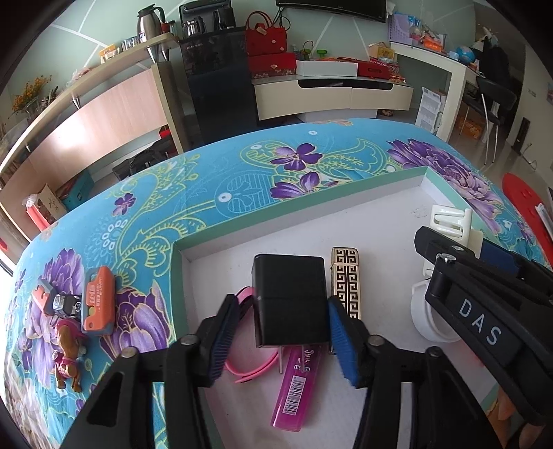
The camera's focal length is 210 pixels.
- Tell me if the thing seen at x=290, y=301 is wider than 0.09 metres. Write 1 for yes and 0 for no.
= 0
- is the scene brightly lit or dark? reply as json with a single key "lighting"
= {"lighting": "bright"}
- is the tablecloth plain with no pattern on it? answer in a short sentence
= no, it has a floral pattern.
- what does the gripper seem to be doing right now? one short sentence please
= it seems to be picking up or putting down a dark block-shaped object in the tray.
